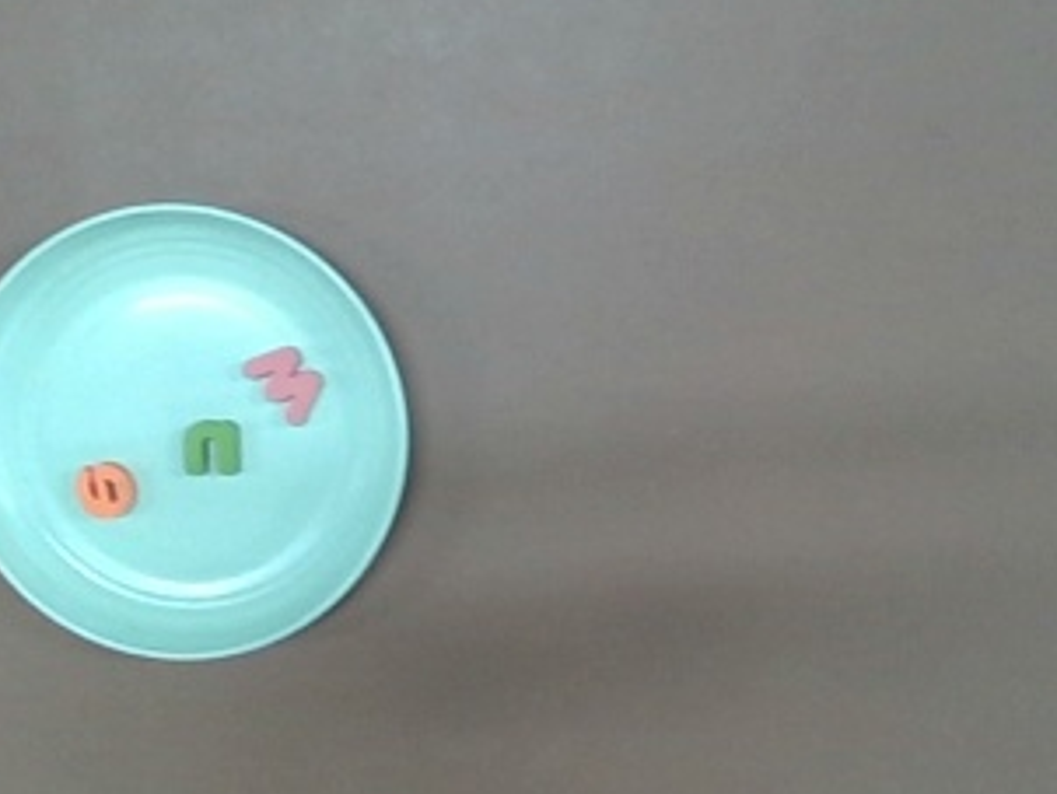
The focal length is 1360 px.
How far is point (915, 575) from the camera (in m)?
0.595
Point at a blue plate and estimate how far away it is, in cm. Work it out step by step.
Pixel: (176, 410)
Edge pixels: (178, 208), (178, 655)
Size in pixels = 655 − 208 = 447 px
Physical size ≈ 19.6 cm
Depth = focal length × physical size ÷ size in pixels = 1360 × 19.6 ÷ 447 = 59.6 cm
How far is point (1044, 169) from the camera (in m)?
0.570
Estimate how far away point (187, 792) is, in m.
0.629
